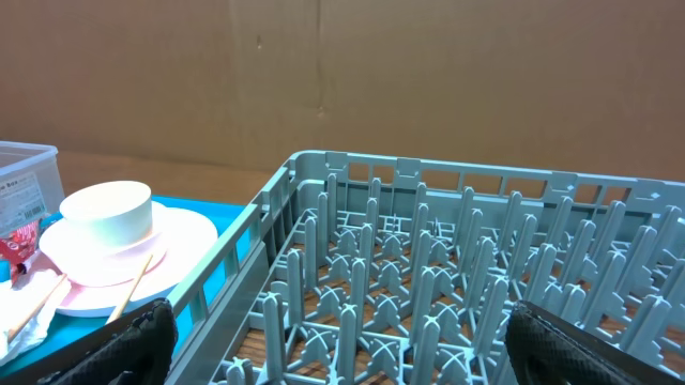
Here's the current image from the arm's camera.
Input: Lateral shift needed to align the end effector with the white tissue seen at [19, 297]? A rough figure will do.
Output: 287 mm to the left
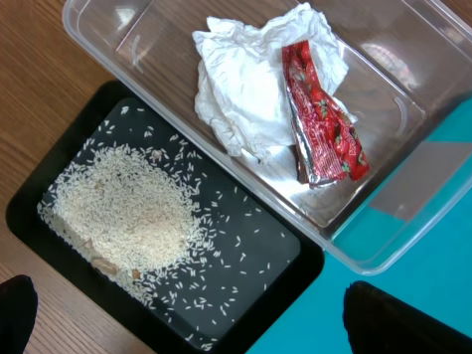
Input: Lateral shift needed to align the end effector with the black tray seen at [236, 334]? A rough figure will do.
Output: 48 mm to the right
